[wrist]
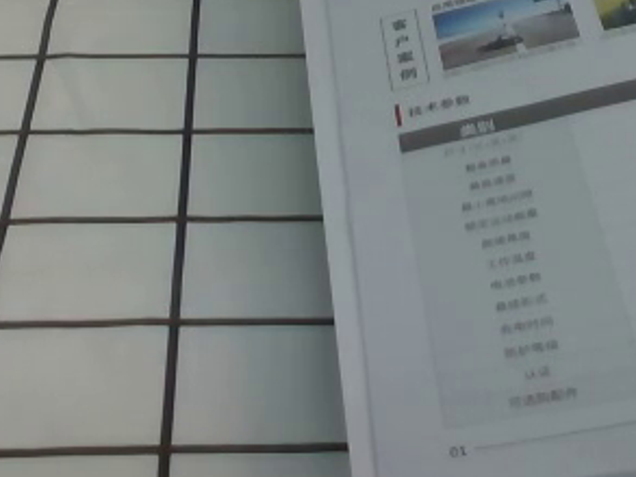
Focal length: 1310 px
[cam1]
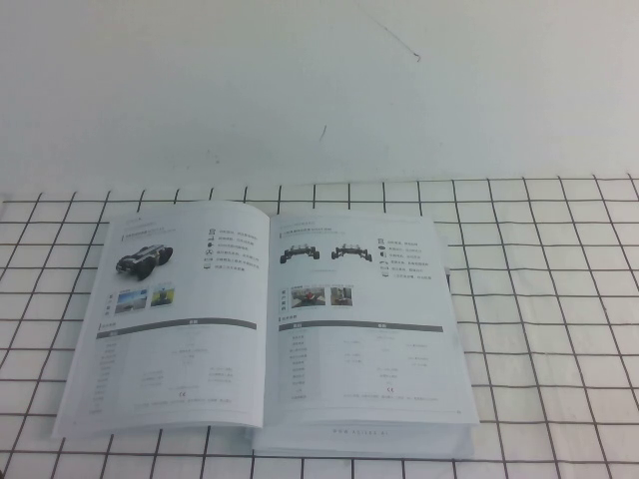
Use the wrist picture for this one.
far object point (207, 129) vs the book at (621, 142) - point (207, 129)
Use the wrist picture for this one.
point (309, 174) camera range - 38.6 centimetres
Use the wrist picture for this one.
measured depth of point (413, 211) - 33.3 centimetres
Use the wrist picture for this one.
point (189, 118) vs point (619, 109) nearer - point (619, 109)
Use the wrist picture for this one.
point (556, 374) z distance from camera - 28.7 centimetres
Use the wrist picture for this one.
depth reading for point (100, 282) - 35.4 centimetres
